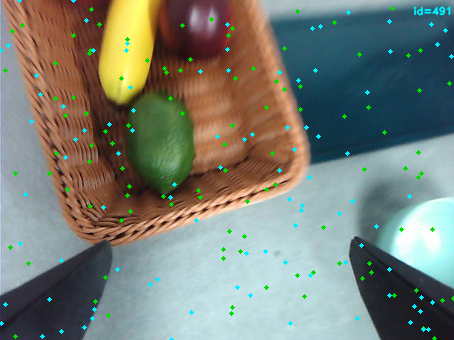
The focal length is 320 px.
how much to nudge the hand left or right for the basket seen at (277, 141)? Right by 3.8 centimetres.
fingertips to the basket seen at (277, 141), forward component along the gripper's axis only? About 16.7 centimetres.
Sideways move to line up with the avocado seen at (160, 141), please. Left by 5.6 centimetres.
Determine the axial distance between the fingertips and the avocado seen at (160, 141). About 13.6 centimetres.
